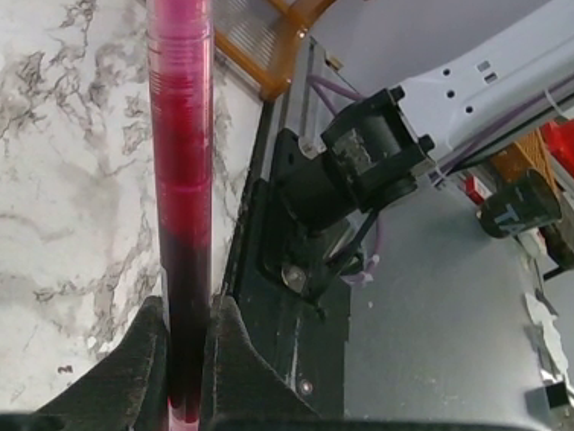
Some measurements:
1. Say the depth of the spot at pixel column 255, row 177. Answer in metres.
Approximately 0.572 m.
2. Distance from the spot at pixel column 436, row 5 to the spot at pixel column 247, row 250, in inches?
It comes to 17.3 in.
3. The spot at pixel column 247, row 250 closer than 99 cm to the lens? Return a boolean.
True
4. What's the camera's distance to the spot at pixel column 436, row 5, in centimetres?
The depth is 75.9 cm.
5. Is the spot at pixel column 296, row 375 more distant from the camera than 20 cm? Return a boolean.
True
